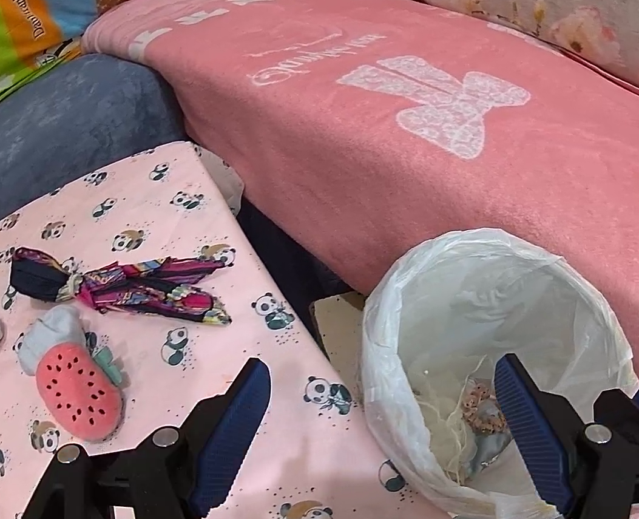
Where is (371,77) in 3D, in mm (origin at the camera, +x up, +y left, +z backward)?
(251, -64, -470)

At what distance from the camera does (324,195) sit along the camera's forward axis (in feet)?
1.588

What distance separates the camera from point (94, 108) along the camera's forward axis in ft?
1.864

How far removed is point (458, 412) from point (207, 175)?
16.18 inches

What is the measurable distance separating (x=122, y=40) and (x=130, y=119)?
232 millimetres

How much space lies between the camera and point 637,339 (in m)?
0.281

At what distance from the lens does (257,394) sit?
0.359 ft

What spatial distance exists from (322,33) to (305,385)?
1.971 feet

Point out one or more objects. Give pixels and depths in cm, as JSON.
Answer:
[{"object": "lined trash bin", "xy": [608, 326], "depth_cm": 27.2}, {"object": "pink blanket", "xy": [439, 181], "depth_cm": 36.1}, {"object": "pink watermelon-slice plush", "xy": [78, 399], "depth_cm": 21.0}]

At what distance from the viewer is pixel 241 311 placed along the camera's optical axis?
298 mm

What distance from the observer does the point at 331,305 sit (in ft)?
1.921

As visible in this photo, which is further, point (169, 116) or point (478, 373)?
point (169, 116)

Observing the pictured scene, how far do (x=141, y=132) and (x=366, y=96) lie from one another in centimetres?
48.7

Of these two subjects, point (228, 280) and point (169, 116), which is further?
point (169, 116)

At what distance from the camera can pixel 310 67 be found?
0.483 m

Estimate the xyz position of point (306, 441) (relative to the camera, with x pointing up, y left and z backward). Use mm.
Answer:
(-123, 12, -234)

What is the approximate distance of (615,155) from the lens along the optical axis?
0.403 metres

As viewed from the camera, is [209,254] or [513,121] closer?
[209,254]
